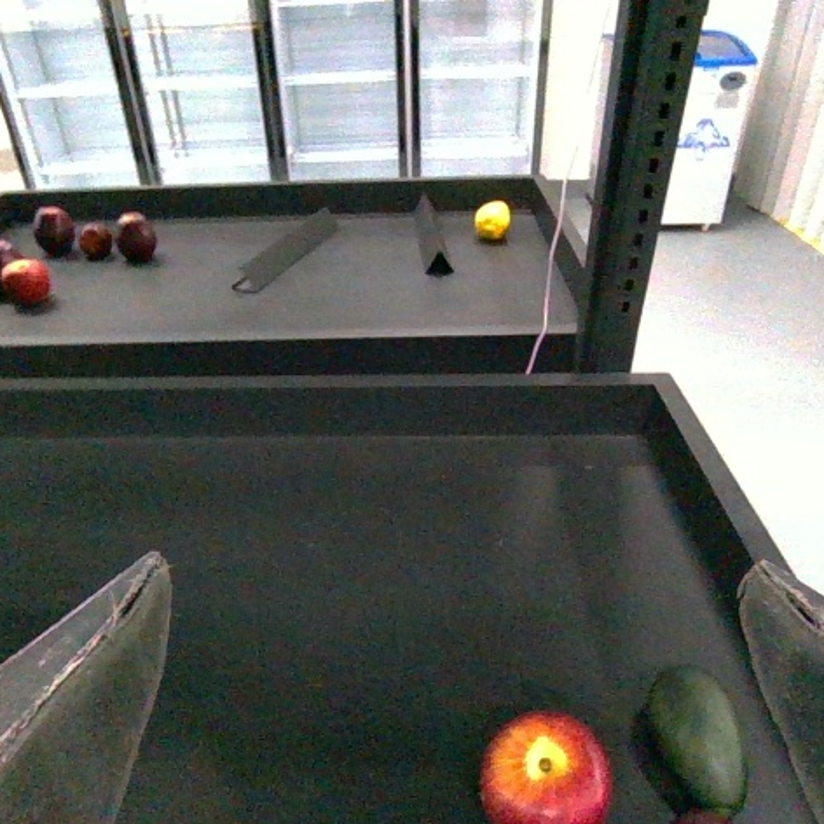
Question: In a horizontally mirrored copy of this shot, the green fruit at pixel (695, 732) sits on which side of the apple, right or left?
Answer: Left

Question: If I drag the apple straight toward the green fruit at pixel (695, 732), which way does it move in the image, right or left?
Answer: Right

